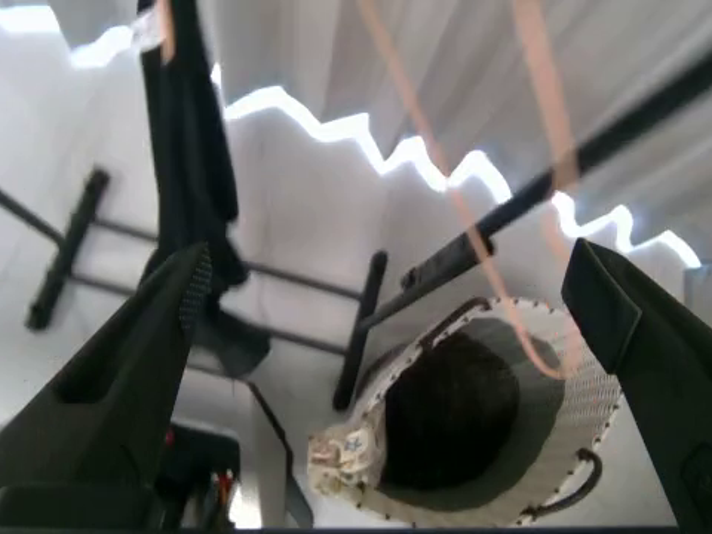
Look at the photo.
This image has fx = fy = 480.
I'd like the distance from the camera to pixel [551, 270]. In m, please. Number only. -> 1.340
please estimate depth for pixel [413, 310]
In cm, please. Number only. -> 123.2
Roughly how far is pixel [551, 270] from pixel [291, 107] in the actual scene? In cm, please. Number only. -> 83.9
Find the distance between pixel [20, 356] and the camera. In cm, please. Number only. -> 104.7
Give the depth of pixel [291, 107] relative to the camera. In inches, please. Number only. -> 49.3
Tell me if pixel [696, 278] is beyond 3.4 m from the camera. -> No
